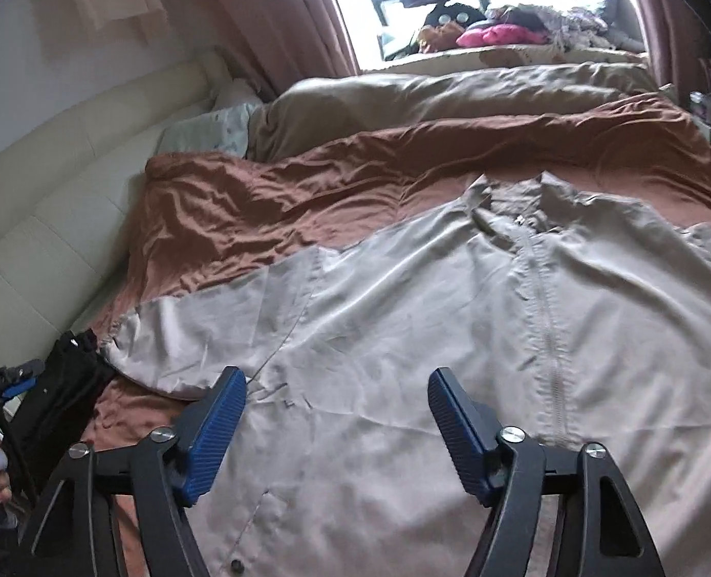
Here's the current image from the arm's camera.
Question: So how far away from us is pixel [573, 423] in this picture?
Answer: Pixel [573, 423] is at a depth of 0.224 m.

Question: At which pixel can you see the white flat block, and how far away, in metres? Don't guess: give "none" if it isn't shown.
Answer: none

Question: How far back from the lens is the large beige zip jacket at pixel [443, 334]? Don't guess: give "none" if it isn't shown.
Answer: The photo places the large beige zip jacket at pixel [443, 334] at a depth of 0.374 m.

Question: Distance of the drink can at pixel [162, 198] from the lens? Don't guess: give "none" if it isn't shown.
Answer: none

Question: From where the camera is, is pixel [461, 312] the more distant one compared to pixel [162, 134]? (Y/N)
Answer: N

